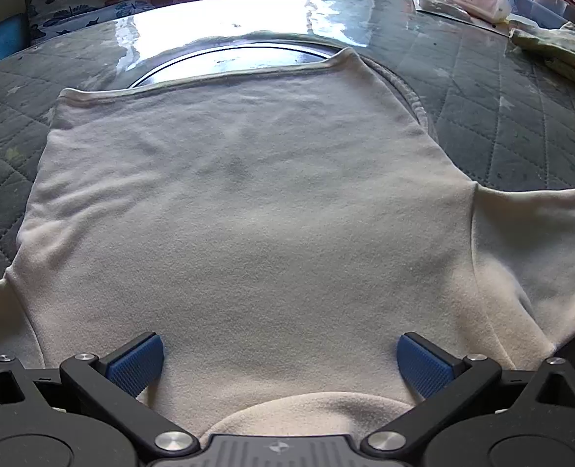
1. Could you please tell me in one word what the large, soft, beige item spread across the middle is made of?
Fabric
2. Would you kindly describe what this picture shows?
A gripper with black fingers and blue pads is positioned over a wide beige cloth item lying on a dark grey surface with a shiny round area behind it.
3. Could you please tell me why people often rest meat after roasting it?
To help it stay juicy.
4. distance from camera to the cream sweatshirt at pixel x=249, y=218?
The cream sweatshirt at pixel x=249, y=218 lies at roughly 19.9 cm from the camera.
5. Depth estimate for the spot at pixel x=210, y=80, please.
The distance from the camera to the spot at pixel x=210, y=80 is 30.0 cm.
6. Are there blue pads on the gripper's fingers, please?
Yes, the gripper's fingers have blue pads.
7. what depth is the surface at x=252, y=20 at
The surface at x=252, y=20 is at a depth of 41.2 cm.
